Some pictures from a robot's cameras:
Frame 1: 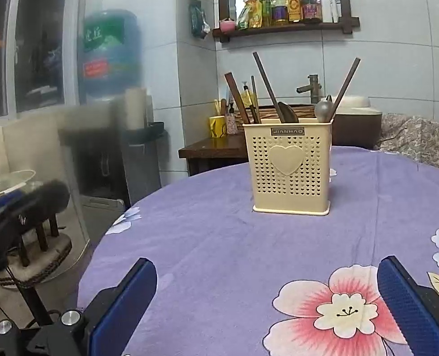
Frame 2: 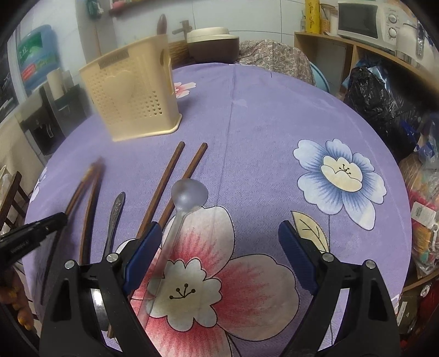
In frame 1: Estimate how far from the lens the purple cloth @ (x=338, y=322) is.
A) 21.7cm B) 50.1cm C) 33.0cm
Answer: A)
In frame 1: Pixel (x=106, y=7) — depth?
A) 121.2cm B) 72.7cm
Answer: A)
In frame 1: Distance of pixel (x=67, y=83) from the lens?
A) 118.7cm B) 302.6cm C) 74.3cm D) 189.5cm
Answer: A)
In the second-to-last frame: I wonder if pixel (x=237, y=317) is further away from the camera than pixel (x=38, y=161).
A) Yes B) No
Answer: B)
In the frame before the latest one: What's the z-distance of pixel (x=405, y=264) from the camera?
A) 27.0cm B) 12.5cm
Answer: A)
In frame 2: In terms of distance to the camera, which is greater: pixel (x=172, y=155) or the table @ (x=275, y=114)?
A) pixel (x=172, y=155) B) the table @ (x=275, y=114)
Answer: B)
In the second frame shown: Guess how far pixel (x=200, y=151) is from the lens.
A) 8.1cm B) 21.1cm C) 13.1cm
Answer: B)
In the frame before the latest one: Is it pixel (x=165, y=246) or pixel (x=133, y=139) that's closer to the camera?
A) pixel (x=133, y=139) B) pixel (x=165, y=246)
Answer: B)
